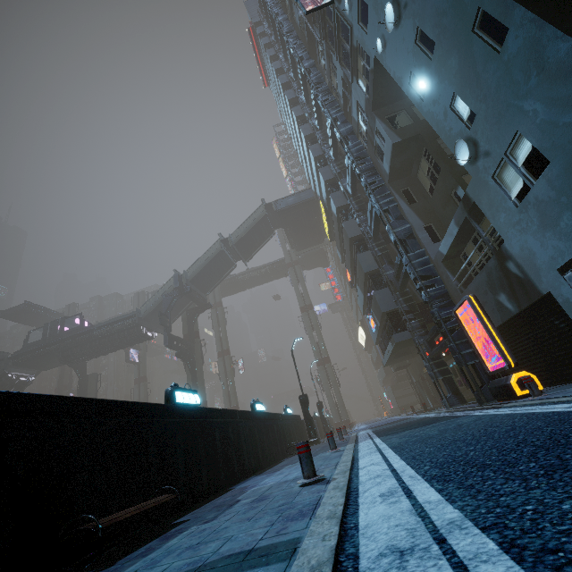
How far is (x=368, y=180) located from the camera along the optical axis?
606 inches

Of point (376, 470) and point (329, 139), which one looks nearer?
point (376, 470)

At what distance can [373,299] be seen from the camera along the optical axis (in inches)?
768

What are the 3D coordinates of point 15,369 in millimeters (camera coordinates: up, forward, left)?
(-10994, 37625, 35567)

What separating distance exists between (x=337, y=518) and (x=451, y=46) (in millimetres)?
12566

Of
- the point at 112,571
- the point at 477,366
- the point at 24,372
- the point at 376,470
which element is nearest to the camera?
the point at 112,571

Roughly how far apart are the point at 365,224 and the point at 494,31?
1231 centimetres

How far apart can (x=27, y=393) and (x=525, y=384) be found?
1061 centimetres

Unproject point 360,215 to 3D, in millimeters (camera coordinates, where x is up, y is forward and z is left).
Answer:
(5033, 20516, -5353)

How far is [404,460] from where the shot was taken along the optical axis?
4.30 metres

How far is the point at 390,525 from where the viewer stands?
6.62 feet

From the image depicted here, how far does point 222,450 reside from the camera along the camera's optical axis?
7645mm

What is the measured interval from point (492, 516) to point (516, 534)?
0.31 meters

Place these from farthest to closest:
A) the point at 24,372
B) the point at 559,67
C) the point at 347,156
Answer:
the point at 24,372, the point at 347,156, the point at 559,67

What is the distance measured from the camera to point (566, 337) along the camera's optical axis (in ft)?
28.0

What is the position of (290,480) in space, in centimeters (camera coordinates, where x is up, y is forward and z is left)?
(-382, 562, -10)

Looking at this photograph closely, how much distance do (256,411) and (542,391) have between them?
9.49m

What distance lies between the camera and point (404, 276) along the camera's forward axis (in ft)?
49.6

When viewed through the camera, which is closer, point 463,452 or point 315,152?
point 463,452

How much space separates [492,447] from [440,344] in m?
10.5

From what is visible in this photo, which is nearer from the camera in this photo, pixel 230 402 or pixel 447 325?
pixel 447 325

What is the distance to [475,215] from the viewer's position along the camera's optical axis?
450 inches

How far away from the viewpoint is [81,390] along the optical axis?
37969mm
